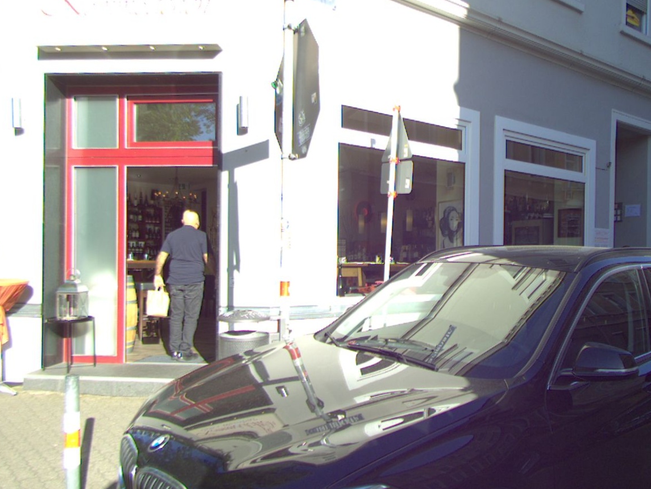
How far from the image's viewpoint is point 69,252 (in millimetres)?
6645

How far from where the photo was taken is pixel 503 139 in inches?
311

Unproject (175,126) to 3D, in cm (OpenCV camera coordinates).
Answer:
(-220, -169, 870)

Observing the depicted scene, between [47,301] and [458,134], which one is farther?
[458,134]

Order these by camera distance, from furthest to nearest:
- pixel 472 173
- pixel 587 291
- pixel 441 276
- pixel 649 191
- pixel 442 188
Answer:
pixel 649 191 > pixel 442 188 > pixel 472 173 > pixel 441 276 > pixel 587 291

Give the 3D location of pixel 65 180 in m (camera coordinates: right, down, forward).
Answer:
(-2.86, -0.68, 6.61)

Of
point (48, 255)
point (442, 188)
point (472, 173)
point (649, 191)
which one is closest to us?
point (48, 255)

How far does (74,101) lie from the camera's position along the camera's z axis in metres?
6.73

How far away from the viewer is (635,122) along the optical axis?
32.6 ft

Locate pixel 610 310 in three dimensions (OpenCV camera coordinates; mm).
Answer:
(1635, 362, 3080)

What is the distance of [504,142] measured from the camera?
7.90 metres

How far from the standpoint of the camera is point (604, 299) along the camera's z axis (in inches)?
114

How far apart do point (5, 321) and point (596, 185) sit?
864 cm

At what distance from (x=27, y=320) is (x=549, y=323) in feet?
17.6

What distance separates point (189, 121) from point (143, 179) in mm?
7096

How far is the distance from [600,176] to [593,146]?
20.6 inches

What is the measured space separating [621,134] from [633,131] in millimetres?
259

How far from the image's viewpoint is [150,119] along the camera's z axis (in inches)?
327

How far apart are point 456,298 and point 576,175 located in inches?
239

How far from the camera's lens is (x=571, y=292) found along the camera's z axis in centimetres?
252

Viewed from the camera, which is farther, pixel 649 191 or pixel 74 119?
pixel 649 191

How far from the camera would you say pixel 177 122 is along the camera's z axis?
27.9 feet

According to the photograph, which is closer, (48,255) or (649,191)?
(48,255)
